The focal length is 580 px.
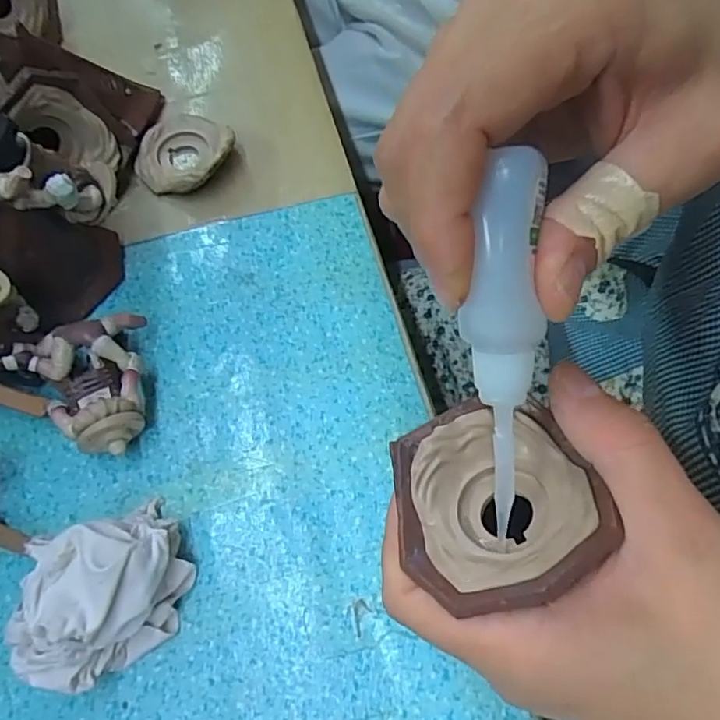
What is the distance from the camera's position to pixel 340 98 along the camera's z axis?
21.44 inches

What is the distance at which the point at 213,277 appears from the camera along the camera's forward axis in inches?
11.32

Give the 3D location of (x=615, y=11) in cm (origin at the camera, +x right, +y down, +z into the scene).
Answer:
(5.5, -7.4, 12.4)

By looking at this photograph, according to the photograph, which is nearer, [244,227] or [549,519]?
[549,519]

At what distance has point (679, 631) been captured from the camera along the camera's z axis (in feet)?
0.47

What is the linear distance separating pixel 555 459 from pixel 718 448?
0.07 metres

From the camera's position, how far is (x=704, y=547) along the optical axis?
14.6 centimetres

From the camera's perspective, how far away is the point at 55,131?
282mm

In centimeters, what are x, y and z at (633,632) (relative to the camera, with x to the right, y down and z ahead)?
(6.9, 6.9, 14.6)

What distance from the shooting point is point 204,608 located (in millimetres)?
230

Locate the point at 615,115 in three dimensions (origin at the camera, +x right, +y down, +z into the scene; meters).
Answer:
(0.064, -0.061, 0.144)

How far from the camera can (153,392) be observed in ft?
0.87

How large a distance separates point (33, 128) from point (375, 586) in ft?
0.86

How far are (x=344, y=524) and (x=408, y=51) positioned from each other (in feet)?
1.51

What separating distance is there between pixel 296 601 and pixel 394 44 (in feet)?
1.64

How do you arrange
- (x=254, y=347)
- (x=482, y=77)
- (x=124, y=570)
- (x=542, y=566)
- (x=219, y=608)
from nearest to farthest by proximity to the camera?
(x=482, y=77), (x=542, y=566), (x=124, y=570), (x=219, y=608), (x=254, y=347)

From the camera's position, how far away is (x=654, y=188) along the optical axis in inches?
5.61

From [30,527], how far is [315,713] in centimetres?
13.9

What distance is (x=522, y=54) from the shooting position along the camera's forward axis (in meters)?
0.12

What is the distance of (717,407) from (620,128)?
10.9 cm

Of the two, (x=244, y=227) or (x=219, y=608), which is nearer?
(x=219, y=608)

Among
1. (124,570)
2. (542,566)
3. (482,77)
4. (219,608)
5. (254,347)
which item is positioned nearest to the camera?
(482,77)

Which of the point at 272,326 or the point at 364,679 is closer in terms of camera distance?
the point at 364,679
